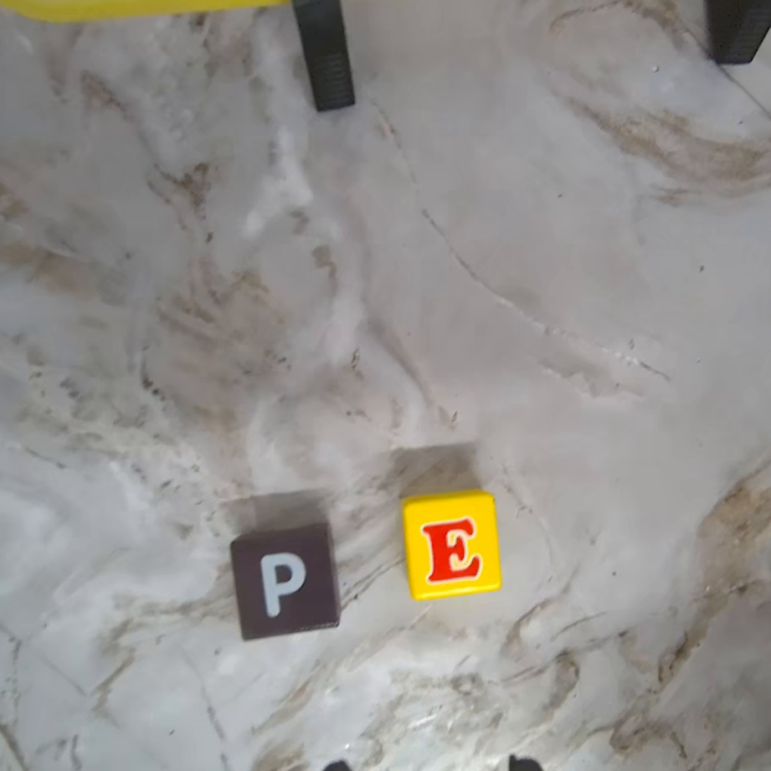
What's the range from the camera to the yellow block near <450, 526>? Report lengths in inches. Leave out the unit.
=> 6.8
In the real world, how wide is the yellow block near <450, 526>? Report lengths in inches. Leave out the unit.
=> 1.1
